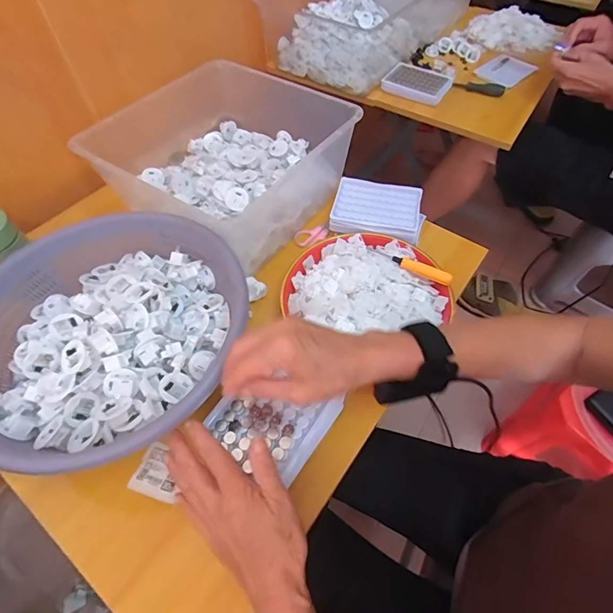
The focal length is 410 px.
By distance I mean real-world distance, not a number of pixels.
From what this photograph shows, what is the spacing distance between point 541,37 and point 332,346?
3.603 feet

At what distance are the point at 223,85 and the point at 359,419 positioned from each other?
59.5cm

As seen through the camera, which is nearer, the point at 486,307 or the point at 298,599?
the point at 298,599

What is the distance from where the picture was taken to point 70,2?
563 mm

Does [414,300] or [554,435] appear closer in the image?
[414,300]

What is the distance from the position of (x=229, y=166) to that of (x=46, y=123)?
0.908 feet

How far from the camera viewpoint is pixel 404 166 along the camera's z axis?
112.1 centimetres

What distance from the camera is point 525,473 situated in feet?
1.687

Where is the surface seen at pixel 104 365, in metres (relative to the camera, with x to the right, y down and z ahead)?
(-0.199, 0.057, 0.422)

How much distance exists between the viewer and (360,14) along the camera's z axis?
834 millimetres

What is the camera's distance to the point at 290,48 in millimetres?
873

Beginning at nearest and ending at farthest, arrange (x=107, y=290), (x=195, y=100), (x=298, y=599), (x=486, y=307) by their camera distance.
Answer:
(x=298, y=599), (x=107, y=290), (x=195, y=100), (x=486, y=307)

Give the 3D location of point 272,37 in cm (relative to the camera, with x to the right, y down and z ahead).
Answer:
(-7.6, -59.6, 86.7)

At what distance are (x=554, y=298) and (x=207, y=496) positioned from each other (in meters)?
1.025

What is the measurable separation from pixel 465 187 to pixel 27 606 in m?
1.278

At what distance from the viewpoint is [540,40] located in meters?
0.954

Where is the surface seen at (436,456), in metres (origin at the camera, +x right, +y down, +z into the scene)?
(0.170, 0.195, 0.542)

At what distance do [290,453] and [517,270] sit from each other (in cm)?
108.0

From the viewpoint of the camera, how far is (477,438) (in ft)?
3.055

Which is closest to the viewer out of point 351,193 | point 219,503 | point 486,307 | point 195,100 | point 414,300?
point 219,503

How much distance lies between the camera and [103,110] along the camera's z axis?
67.1 cm

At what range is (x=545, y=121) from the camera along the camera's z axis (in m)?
0.795

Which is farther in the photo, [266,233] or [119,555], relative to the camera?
[266,233]
